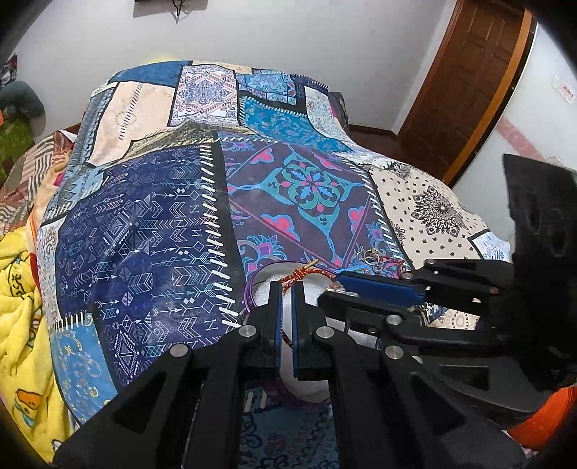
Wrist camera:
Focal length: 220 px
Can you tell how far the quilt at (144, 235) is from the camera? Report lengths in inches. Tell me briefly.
Somewhere near 6.3 in.

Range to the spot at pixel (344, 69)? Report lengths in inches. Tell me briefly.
Estimated at 50.4 in.

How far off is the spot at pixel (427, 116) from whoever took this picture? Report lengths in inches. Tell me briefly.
Close to 59.1 in.

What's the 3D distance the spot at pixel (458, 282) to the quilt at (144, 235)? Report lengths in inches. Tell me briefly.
Roughly 9.3 in in a straight line.

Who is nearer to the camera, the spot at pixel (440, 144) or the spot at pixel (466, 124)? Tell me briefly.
Closer: the spot at pixel (466, 124)

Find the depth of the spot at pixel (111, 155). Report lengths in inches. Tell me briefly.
Close to 11.2 in.

